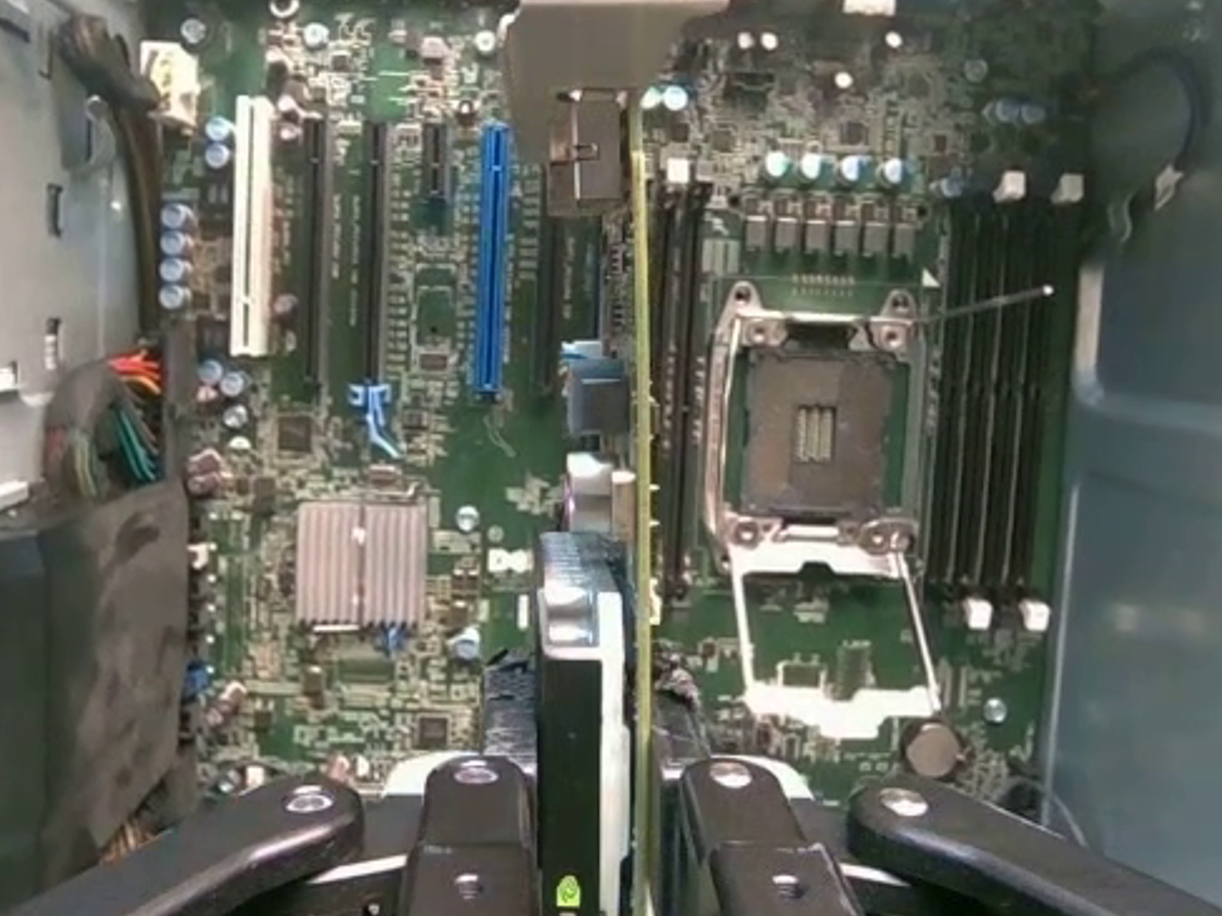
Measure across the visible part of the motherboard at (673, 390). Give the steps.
Real span ≈ 30.8 cm
Edges: (193, 413), (1065, 373)
Apparent span = √((1065 - 193)² + (413 - 373)²) = 873 px
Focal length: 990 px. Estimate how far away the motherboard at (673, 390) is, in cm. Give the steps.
Distance from the camera = focal length · real span / apparent span = 990 · 30.8 / 873 = 34.9 cm
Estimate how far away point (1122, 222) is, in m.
0.33
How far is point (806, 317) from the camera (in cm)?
34.4
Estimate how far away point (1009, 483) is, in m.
0.35
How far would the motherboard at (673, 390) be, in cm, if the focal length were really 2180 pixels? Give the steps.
Distance from the camera = focal length · real span / apparent span = 2180 · 30.8 / 873 = 76.9 cm
